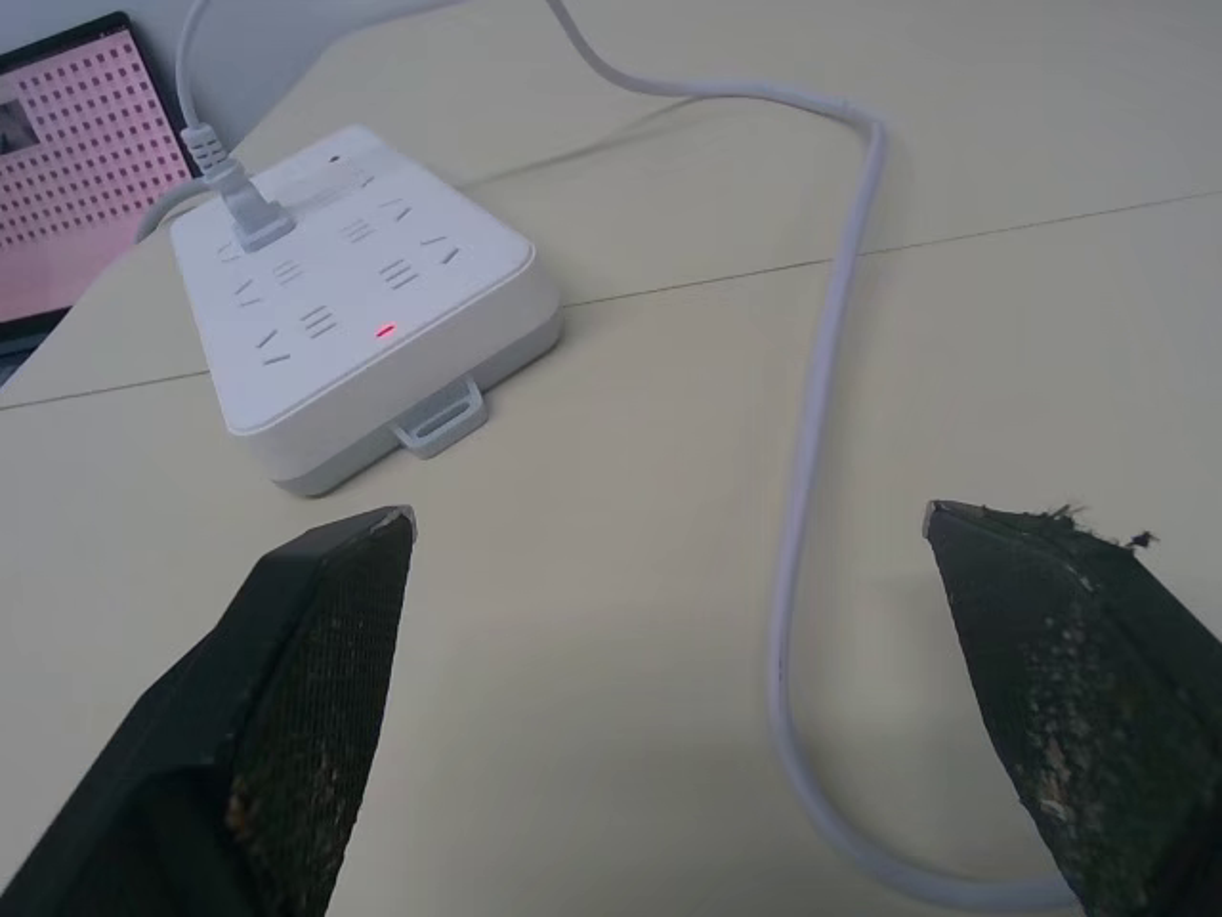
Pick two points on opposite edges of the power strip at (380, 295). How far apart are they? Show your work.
Real size ≈ 9.2 cm
Edges: (216, 384), (506, 227)
Apparent size = √((506 − 216)² + (384 − 227)²) = 330 px
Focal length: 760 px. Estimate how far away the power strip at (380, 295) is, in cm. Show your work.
Distance from the camera = focal length × real size / apparent size = 760 × 9.2 / 330 = 21.2 cm
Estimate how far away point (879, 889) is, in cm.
10.2
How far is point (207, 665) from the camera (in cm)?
6.3
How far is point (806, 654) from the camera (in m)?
0.133
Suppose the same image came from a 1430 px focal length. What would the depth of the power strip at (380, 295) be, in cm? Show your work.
Distance from the camera = focal length × real size / apparent size = 1430 × 9.2 / 330 = 39.9 cm
